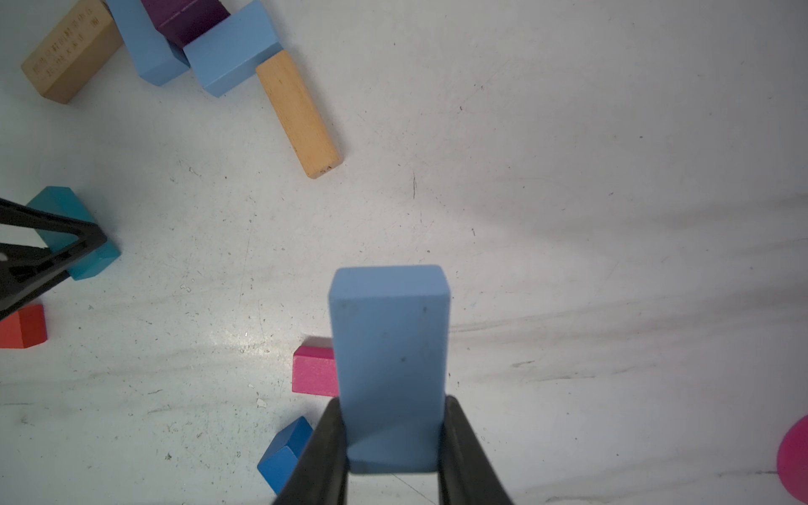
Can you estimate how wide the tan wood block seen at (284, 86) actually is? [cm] ~2.6cm
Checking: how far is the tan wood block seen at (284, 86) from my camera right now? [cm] ~18.7cm
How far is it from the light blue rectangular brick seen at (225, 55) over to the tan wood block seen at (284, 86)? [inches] ~1.7in
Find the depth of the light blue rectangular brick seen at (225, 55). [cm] ~18.7cm
